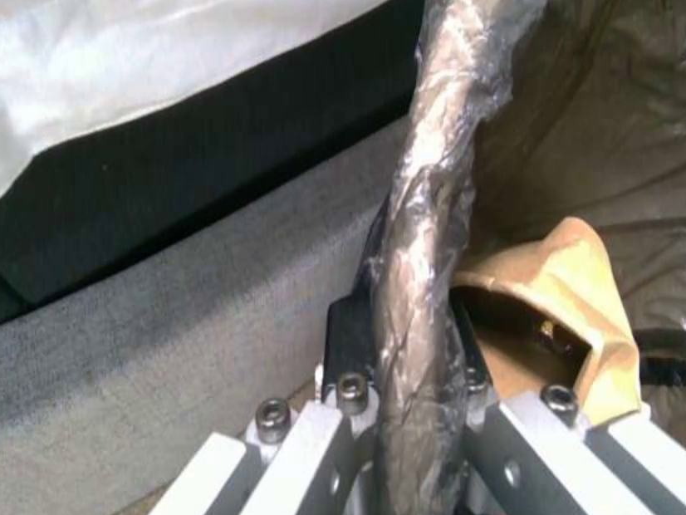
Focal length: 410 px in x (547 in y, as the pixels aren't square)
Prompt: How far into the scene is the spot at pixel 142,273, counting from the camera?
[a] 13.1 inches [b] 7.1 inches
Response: a

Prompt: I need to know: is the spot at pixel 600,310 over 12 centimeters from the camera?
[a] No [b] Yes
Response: b

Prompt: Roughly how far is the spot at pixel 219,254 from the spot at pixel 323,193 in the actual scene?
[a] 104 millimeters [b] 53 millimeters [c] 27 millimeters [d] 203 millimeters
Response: a

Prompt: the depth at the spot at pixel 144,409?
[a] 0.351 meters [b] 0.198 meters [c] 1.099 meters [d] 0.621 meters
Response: a

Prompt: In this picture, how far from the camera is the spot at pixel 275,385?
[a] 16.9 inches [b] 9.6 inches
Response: a

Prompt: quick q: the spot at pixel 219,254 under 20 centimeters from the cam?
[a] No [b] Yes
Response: a

